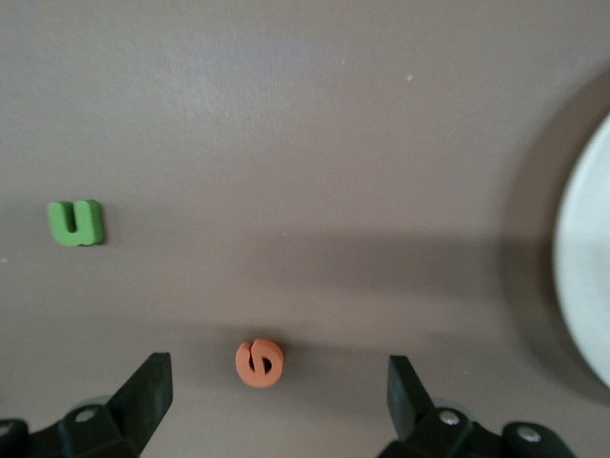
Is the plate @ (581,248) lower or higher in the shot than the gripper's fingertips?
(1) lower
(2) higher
2
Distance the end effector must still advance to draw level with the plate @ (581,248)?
0.024 m
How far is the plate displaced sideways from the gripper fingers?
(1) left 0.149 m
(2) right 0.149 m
2
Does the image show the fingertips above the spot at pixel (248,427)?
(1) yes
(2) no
1
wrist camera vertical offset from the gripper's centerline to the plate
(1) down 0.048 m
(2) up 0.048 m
2
